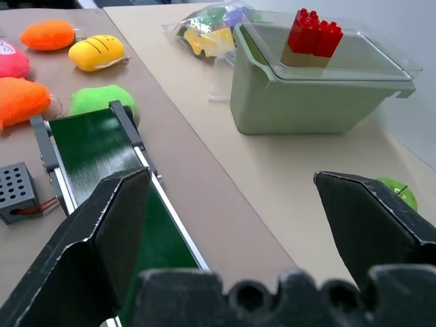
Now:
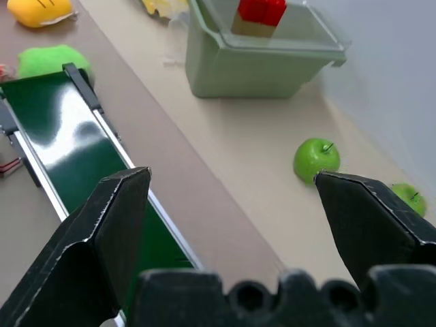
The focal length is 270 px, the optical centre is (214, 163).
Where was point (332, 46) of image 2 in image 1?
[397, 75]
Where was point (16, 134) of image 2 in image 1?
[56, 171]
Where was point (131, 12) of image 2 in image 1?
[179, 54]
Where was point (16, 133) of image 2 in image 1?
[56, 170]
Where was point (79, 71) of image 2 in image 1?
[124, 108]
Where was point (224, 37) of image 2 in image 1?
[274, 69]
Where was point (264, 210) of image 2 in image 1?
[323, 265]
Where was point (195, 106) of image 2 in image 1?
[240, 143]
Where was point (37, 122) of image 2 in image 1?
[78, 159]
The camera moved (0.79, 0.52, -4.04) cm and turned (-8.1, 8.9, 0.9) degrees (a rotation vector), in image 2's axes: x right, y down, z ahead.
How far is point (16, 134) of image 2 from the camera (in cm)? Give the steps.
Match in image 1: (56, 171)
Lens distortion: small
Corrected for the turn = (56, 171) rotated by (8.1, -8.9, -0.9) degrees = (-8, 134)
Disparity in x = -8 - 16 = -24 px
Pixels from centre = -8 - 214 = -222 px
Depth = (focal length * move right - pixels from centre * move ahead) / disparity = (270 * 0.79 - (-222) * (-4.04)) / (-24) = (213.3 - 896.88) / (-24) = -683.58 / (-24) = 28.5 cm
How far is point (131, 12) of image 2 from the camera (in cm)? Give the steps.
Match in image 1: (179, 54)
Lens distortion: small
Corrected for the turn = (179, 54) rotated by (8.1, -8.9, -0.9) degrees = (129, 3)
Disparity in y = 3 - 12 = -9 px, too small to triangulate
Depth ~ 59.1 cm
